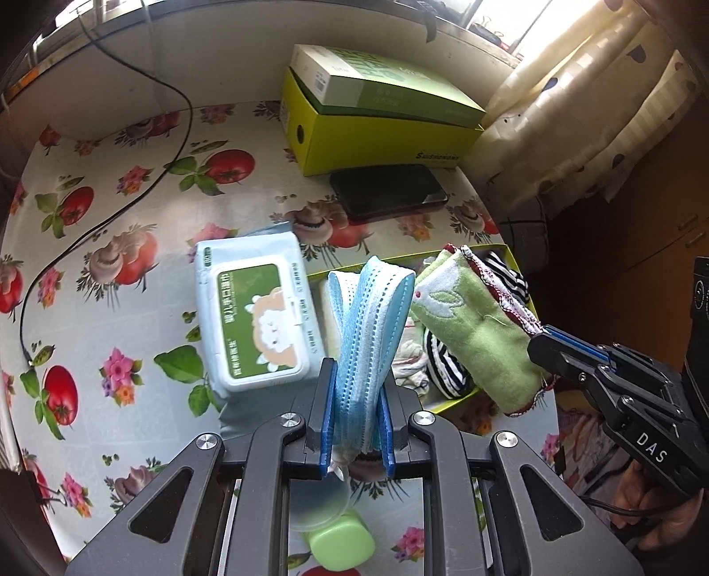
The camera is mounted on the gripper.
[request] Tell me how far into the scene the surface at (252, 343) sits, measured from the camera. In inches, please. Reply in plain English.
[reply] Judging by eye, the surface at (252, 343) is 6.9 inches from the camera.
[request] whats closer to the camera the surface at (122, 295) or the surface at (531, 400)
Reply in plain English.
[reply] Of the surface at (122, 295) and the surface at (531, 400), the camera is closer to the surface at (531, 400).
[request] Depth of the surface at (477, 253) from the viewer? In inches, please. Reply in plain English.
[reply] Along the camera's viewing axis, the surface at (477, 253) is 12.8 inches out.
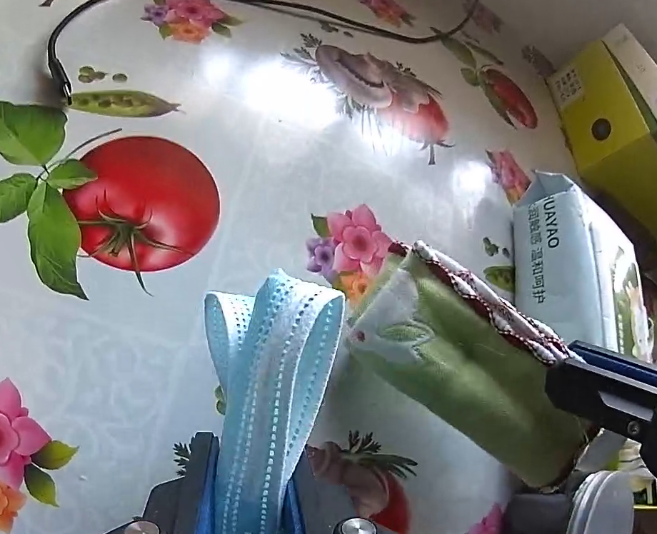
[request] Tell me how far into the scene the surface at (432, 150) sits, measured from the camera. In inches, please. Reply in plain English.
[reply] Judging by eye, the surface at (432, 150) is 10.8 inches from the camera.
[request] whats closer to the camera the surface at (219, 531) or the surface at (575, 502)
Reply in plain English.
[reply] Of the surface at (219, 531) and the surface at (575, 502), the camera is closer to the surface at (219, 531).
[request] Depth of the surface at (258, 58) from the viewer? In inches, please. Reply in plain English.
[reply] Along the camera's viewing axis, the surface at (258, 58) is 9.3 inches out.
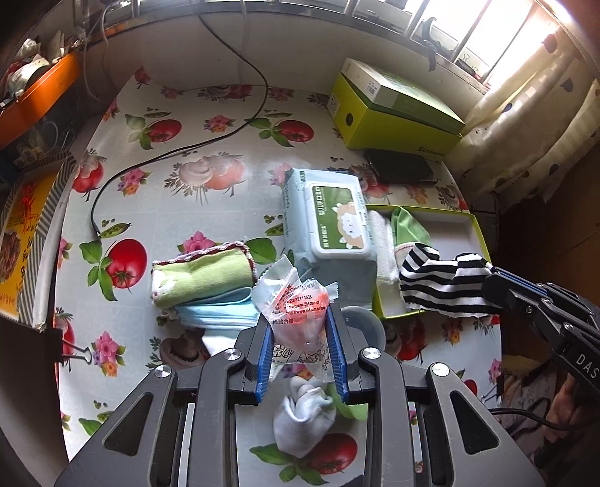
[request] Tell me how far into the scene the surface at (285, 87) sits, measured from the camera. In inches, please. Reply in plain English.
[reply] Judging by eye, the surface at (285, 87) is 16.7 inches from the camera.
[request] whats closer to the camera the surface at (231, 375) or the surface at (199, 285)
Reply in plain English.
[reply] Of the surface at (231, 375) and the surface at (199, 285), the camera is closer to the surface at (231, 375).
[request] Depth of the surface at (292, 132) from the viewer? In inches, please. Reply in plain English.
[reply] Along the camera's viewing axis, the surface at (292, 132) is 15.0 inches out.
